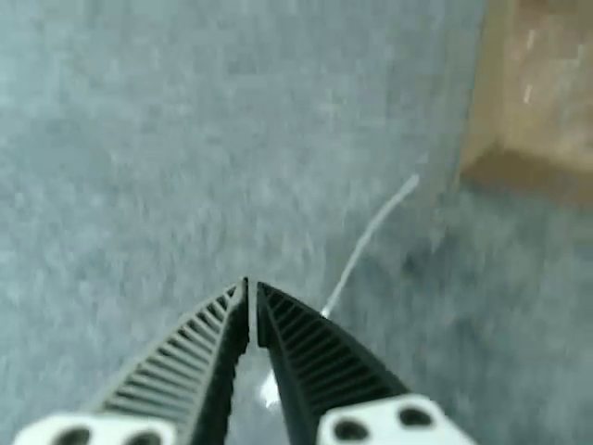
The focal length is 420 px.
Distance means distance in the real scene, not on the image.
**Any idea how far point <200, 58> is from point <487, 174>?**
Approximately 18.4 cm

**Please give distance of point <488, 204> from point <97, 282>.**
Approximately 22.8 cm

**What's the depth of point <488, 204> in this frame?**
Approximately 23.9 cm

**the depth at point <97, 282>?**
Approximately 24.3 cm

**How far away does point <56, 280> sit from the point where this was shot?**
Approximately 24.4 cm

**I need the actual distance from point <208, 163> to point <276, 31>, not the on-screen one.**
Approximately 9.3 cm

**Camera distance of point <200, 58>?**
Approximately 26.1 cm

